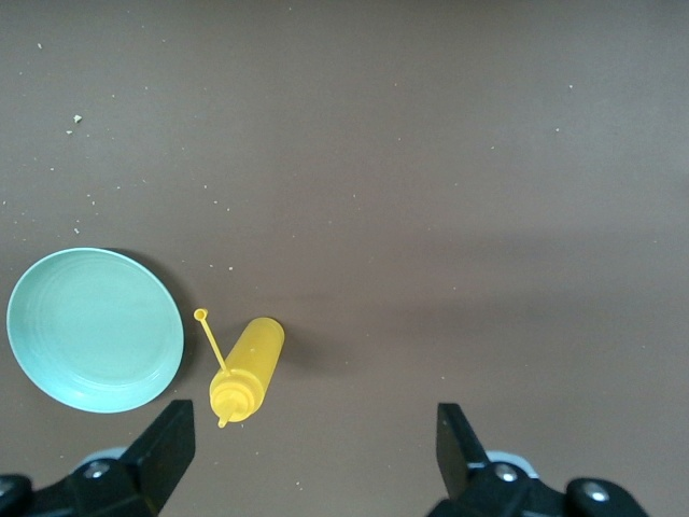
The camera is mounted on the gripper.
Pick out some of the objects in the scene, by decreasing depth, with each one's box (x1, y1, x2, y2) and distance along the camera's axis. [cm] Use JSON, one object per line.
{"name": "turquoise plate", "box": [6, 248, 183, 413], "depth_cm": 49.0}
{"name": "yellow squeeze bottle", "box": [194, 308, 284, 428], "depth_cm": 34.9}

